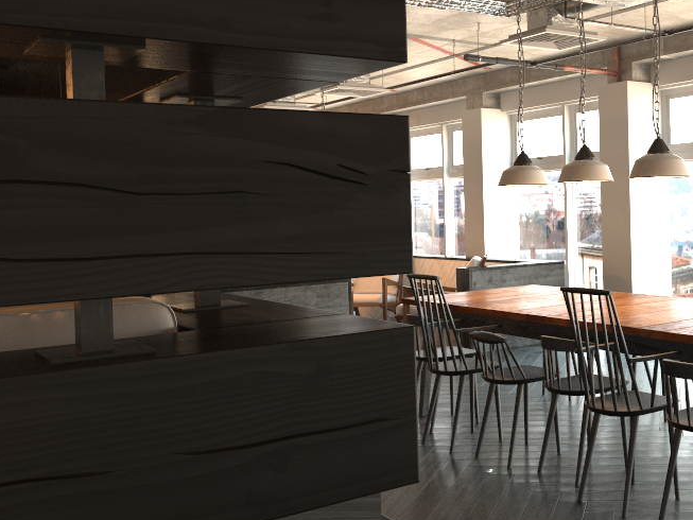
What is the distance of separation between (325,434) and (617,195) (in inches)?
305

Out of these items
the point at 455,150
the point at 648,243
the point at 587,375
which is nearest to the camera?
the point at 587,375

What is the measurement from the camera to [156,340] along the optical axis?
170 cm

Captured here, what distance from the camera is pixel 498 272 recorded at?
868 centimetres

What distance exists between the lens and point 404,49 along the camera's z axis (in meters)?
1.64

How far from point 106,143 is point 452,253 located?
11.5 m

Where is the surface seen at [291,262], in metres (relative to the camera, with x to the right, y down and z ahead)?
(-0.08, 0.00, 1.57)

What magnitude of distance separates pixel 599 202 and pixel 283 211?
881 cm

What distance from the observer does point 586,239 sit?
33.2ft

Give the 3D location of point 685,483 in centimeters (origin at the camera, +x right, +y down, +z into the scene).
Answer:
(165, 113, 419)

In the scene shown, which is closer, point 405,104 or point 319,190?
point 319,190

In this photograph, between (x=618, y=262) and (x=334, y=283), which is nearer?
(x=334, y=283)

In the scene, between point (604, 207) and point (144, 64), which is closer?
point (144, 64)

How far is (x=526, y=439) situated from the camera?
5.21 meters

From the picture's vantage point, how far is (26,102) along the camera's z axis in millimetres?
1404

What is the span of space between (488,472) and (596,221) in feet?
19.0

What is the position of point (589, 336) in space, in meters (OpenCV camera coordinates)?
(1.27, 0.42, 4.61)

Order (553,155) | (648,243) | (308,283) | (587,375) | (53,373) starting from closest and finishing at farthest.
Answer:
(53,373)
(587,375)
(308,283)
(648,243)
(553,155)

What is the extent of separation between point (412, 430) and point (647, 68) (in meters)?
7.96

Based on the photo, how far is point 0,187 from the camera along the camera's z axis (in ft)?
4.58

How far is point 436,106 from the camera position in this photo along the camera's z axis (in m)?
12.7

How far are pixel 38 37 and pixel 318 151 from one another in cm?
43

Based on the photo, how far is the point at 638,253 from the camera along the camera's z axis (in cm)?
868
